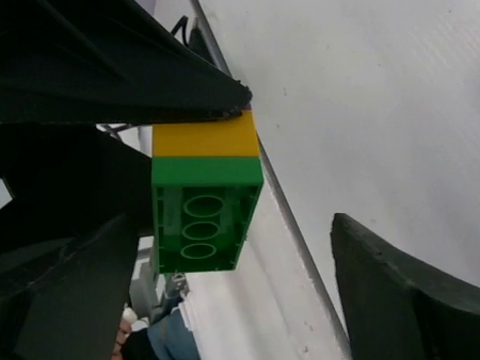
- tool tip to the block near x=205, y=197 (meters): 0.027
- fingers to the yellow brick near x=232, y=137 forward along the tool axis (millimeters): 6
